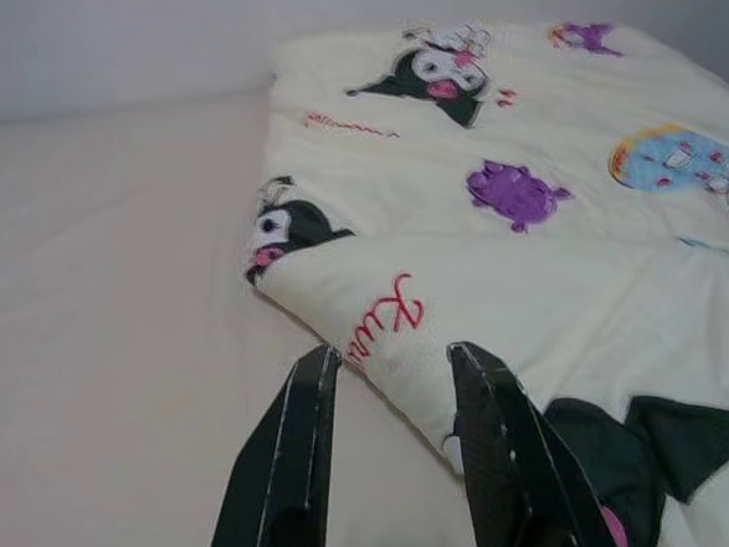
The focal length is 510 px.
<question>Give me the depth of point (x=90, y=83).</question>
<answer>Somewhere near 908 millimeters.</answer>
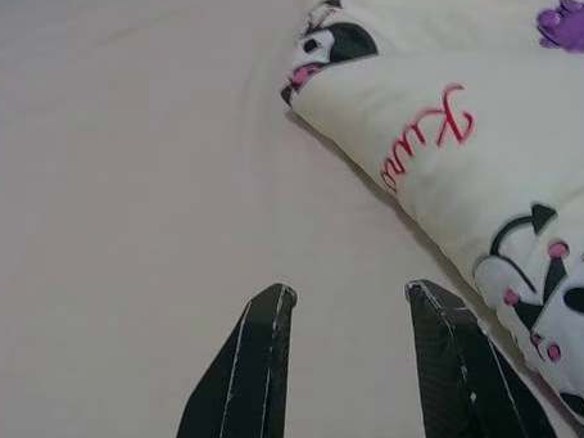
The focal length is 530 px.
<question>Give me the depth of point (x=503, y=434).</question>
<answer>Somewhere near 69 millimeters.</answer>
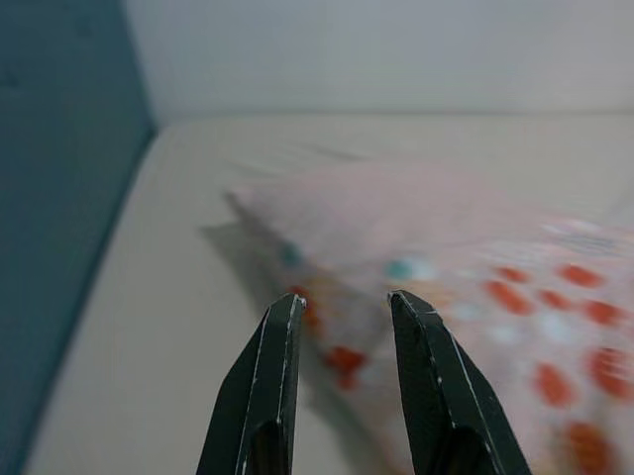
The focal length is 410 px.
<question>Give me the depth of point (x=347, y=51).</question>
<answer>Somewhere near 876 millimeters.</answer>
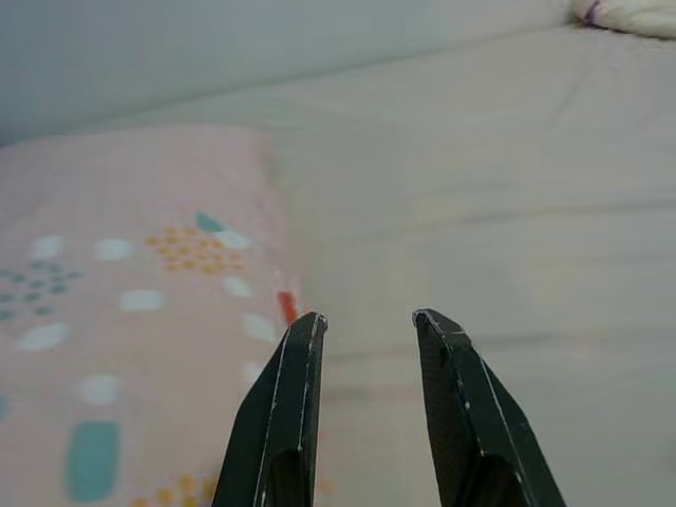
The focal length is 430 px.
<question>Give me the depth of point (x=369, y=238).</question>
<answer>Somewhere near 439 millimeters.</answer>
